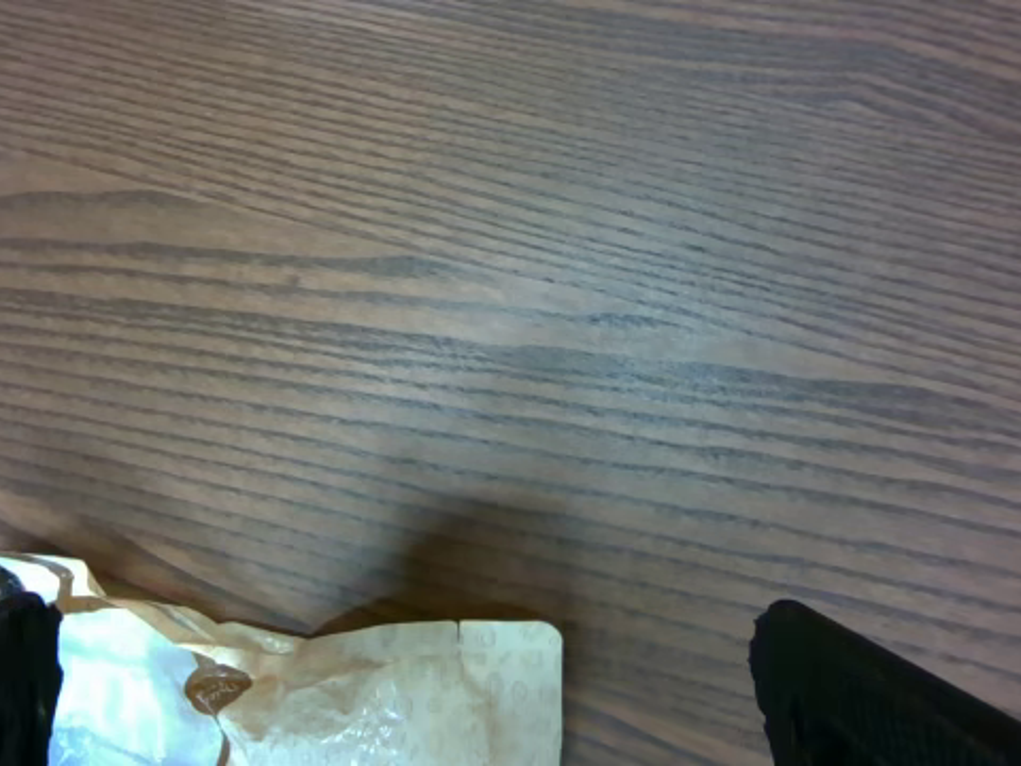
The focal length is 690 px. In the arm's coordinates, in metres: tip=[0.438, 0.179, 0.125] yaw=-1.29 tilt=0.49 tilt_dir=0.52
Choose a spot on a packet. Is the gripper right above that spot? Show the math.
Packet: pixel (190, 690)
Spot straight below the gripper: (476, 508)
Offset right in the image ≈ -0.083 m
Offset up in the image ≈ -0.052 m
Image right, in the arm's axes = (cos(yaw), sin(yaw)) = (cos(-1.29), sin(-1.29)) = (0.277, -0.961)
Image up, in the arm's axes = (-sin(yaw), cos(yaw)) = (0.961, 0.277)
Move = offset right × image right + offset up × image up = -0.083 × (0.277, -0.961) + (-0.052) × (0.961, 0.277) = (-0.073, 0.065) m
New position = tip + move = (0.438, 0.179) + (-0.073, 0.065) = (0.365, 0.244) m
Length of the move = √((-0.073)² + 0.065²) = 0.098 m
Lined up (within 0.02 m)? 0.098 ≥ 0.02, so no
